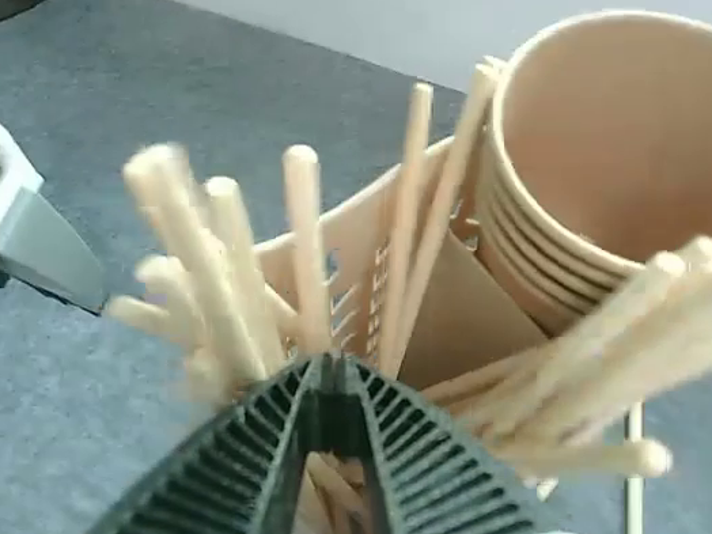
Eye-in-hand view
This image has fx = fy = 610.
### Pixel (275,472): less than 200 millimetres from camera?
yes

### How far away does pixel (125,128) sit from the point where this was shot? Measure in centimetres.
49.9

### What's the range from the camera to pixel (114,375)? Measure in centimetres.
34.1

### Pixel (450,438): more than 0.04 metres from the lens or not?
yes

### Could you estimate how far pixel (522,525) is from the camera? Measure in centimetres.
8.3

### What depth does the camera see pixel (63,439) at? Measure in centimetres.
32.0

